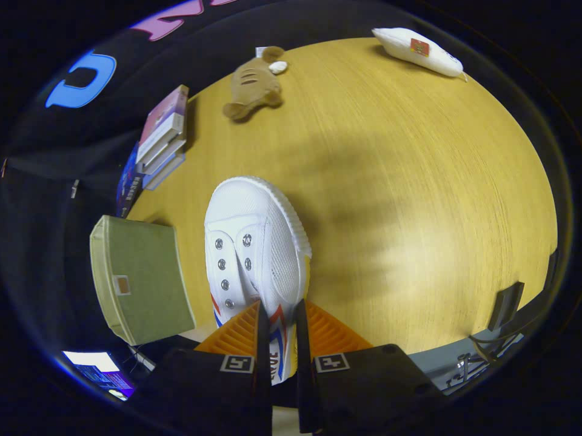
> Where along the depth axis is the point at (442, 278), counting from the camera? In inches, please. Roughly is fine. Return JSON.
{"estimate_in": 7}
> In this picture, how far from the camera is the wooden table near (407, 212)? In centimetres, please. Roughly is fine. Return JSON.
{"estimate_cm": 22}
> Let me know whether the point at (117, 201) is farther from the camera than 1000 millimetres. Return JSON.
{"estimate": false}
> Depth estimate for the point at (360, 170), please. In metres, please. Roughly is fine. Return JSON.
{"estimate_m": 0.25}
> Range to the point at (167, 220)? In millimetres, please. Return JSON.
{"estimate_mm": 414}
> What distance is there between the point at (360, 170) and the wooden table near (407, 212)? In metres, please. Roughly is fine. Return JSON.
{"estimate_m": 0.09}
